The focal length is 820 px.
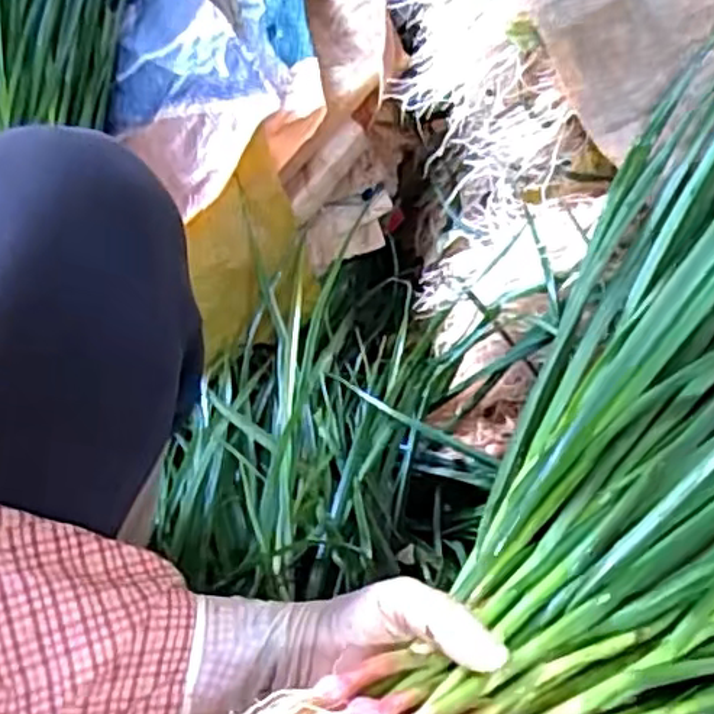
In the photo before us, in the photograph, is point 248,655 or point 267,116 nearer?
point 248,655

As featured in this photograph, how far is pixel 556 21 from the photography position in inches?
20.05

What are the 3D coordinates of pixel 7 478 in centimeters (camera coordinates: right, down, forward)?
(-15.3, 5.3, 34.4)

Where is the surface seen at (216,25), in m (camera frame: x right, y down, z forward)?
(-0.113, -0.260, 0.658)

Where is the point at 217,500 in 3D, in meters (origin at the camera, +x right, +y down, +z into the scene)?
(-0.105, 0.108, 0.596)

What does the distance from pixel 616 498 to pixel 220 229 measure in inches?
15.26

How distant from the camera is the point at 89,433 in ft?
1.144

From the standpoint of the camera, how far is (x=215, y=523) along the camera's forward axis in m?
0.595

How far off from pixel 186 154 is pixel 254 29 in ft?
0.409

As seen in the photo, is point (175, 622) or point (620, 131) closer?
point (175, 622)

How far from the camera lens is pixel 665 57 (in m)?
0.530

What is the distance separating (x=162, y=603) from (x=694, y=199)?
1.248ft

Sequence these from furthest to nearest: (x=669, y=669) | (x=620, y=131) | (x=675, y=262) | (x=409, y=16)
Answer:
1. (x=409, y=16)
2. (x=620, y=131)
3. (x=675, y=262)
4. (x=669, y=669)

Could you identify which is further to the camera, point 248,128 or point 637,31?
point 248,128

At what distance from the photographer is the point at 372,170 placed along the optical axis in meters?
0.696

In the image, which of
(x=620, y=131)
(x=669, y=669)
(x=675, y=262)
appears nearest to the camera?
(x=669, y=669)

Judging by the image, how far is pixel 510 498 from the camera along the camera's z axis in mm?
396

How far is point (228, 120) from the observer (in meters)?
0.653

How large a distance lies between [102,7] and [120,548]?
580 millimetres

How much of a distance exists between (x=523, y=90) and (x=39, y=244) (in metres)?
0.348

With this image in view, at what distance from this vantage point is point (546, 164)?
22.35 inches

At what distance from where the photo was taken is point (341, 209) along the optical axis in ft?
2.300

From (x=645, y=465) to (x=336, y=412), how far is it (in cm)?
27.8
